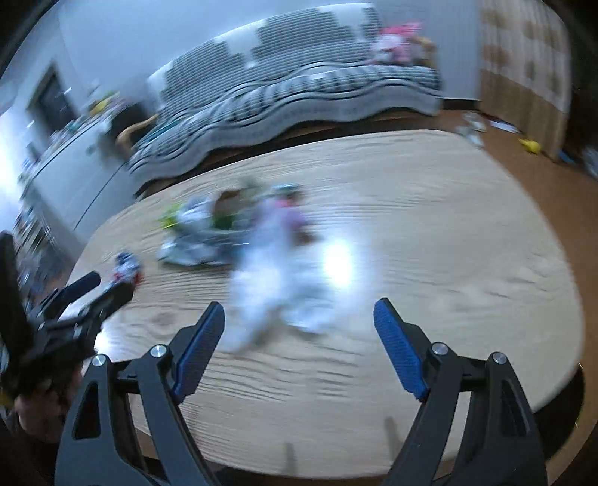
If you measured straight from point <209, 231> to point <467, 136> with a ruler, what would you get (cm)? 156.5
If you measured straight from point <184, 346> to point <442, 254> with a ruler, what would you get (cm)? 26.2
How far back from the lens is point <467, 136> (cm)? 105.0
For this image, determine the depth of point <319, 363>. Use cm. 19.6
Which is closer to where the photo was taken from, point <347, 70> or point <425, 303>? point <425, 303>
